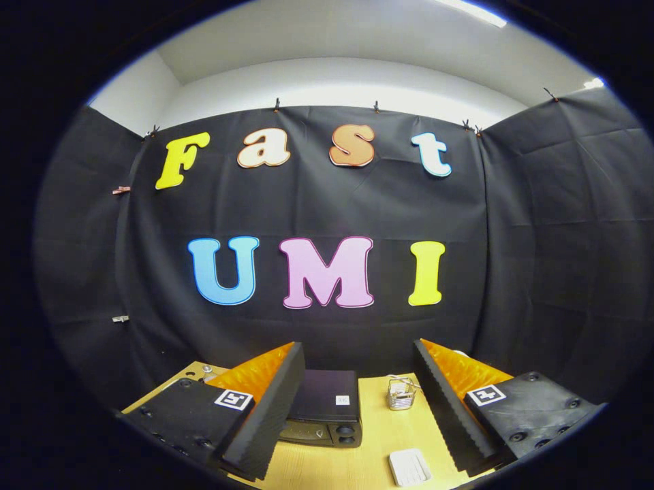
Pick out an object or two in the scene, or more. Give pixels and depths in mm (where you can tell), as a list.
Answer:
- wooden table (382,435)
- black toaster oven (323,408): 330 mm

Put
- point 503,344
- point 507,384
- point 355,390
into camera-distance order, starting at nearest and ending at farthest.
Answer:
point 507,384, point 355,390, point 503,344

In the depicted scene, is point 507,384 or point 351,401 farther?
point 351,401

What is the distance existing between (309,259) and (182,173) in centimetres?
77.6

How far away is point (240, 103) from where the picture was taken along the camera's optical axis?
900 millimetres

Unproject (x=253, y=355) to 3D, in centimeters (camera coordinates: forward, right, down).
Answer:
(79.5, -32.8, 52.4)

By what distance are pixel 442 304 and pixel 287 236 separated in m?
0.72

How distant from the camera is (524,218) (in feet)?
2.29

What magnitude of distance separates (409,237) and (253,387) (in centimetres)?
85.9

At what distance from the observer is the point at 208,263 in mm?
823

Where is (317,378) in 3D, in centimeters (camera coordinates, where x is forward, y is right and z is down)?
(45.4, -3.4, 37.3)

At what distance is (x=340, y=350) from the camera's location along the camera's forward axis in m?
0.80

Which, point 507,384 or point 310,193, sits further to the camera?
point 310,193

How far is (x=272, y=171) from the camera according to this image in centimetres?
85.8

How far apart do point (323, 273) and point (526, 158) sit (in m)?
1.12

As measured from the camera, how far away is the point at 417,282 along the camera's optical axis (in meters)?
0.83

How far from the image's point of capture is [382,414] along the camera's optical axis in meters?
0.45

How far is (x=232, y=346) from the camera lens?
0.80m
